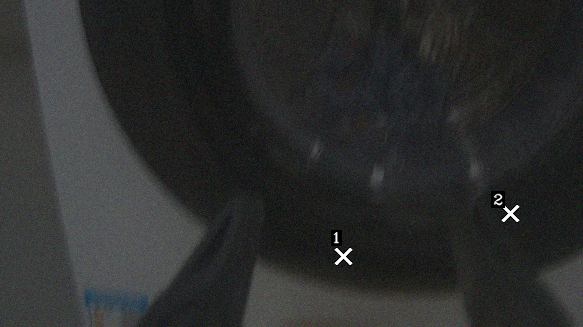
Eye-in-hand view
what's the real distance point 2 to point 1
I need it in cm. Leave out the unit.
14.7
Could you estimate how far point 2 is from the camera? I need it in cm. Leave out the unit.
37.8
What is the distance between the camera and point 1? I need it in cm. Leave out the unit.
40.3
